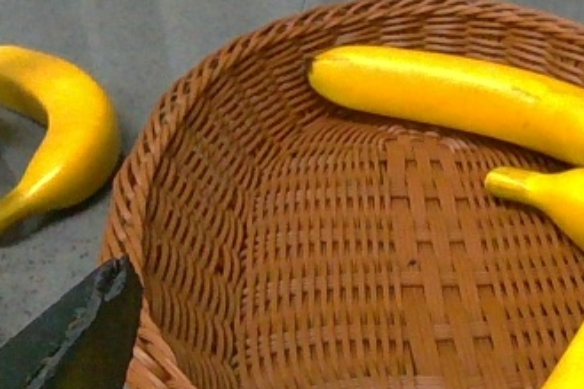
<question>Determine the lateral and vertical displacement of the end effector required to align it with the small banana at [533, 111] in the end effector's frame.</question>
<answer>Right: 8.4 cm and down: 10.7 cm</answer>
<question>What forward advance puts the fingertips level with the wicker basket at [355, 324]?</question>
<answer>About 12.7 cm</answer>
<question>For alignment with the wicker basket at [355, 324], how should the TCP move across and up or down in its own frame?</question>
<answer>Left: 0.5 cm and down: 14.6 cm</answer>
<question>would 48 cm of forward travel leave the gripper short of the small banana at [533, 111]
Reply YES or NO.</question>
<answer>NO</answer>
